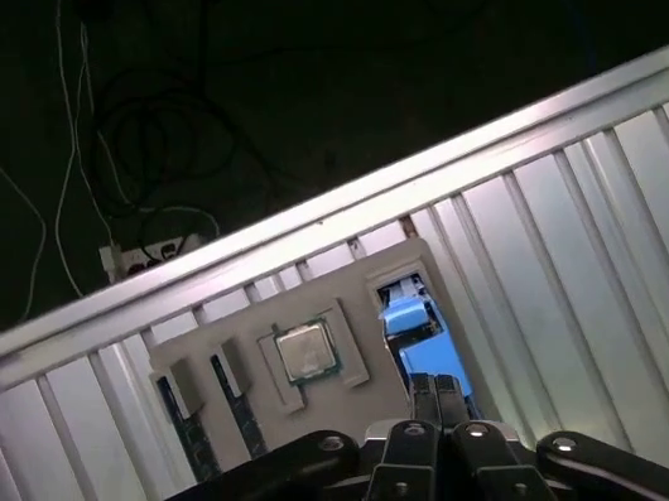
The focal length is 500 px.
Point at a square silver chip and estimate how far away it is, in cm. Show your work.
Position in the image: (304, 346)
Edge pixels: (298, 327), (314, 376)
Apparent span = √((314 - 298)² + (376 - 327)²) = 52 px
True span ≈ 3.5 cm
Depth = focal length × true span / apparent span = 500 × 3.5 / 52 = 33.7 cm
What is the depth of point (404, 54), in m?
1.20
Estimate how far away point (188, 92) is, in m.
1.19
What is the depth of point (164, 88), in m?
1.19
